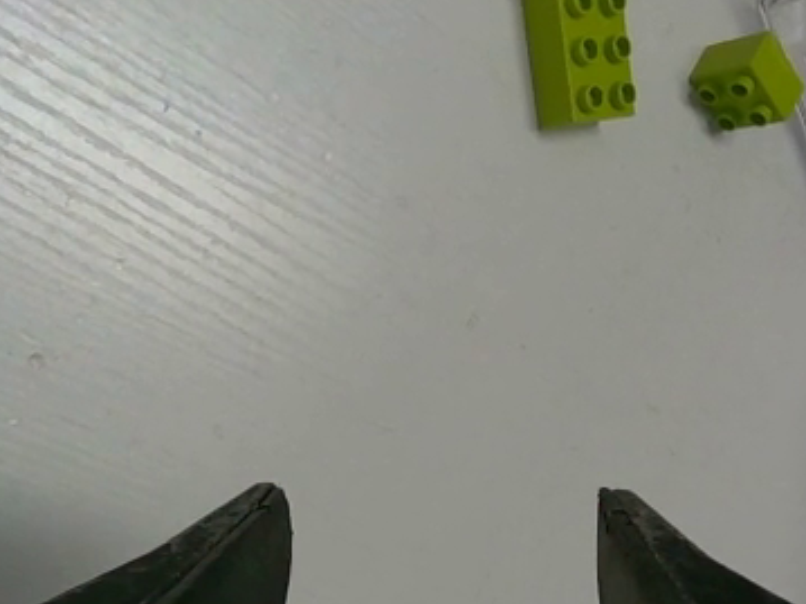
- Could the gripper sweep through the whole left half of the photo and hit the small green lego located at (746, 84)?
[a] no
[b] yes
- [a] no
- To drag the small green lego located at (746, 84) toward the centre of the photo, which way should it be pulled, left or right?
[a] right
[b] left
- [b] left
